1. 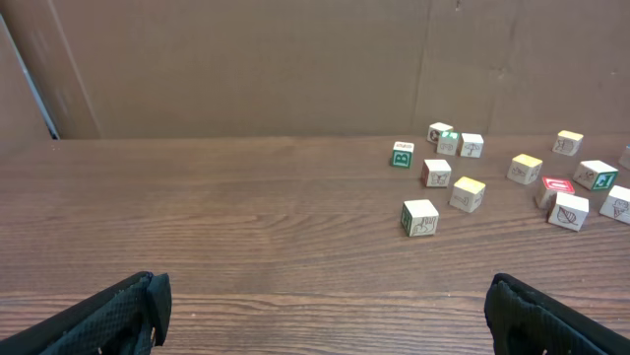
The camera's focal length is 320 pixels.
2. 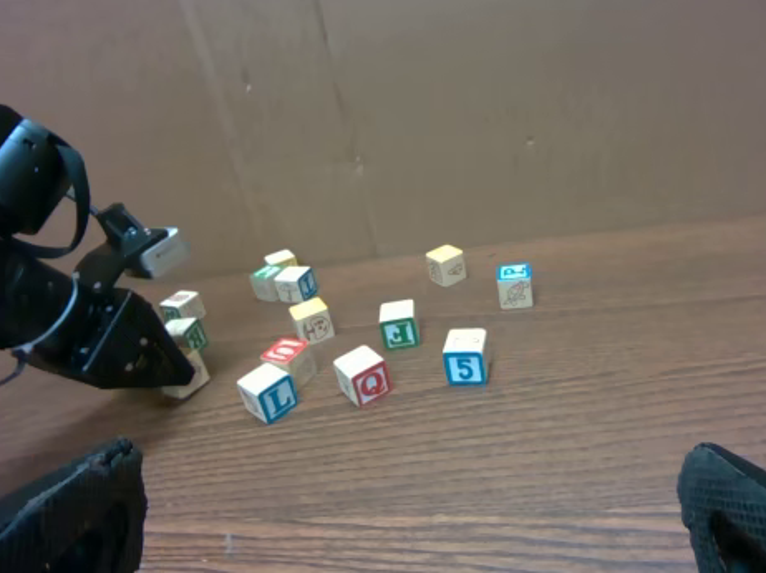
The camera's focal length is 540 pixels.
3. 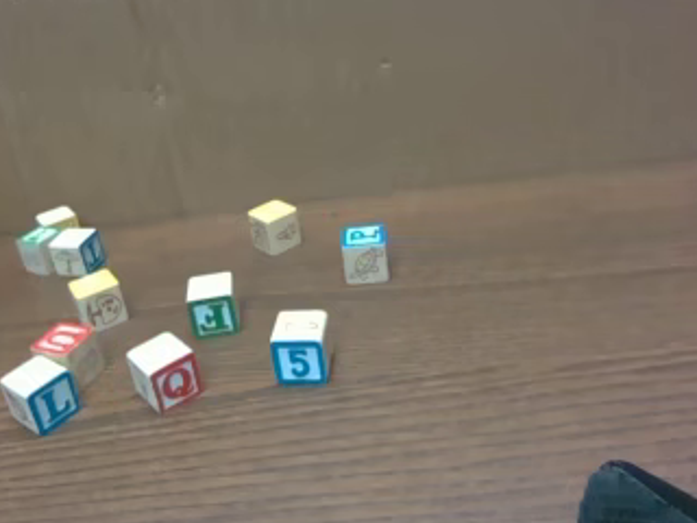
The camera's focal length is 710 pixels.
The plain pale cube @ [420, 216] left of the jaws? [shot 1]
no

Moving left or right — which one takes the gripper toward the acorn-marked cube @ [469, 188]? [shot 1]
right

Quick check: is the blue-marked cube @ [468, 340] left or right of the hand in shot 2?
right

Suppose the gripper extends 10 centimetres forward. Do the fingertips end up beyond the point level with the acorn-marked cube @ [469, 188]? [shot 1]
no

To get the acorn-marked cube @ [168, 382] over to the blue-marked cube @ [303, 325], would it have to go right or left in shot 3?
right

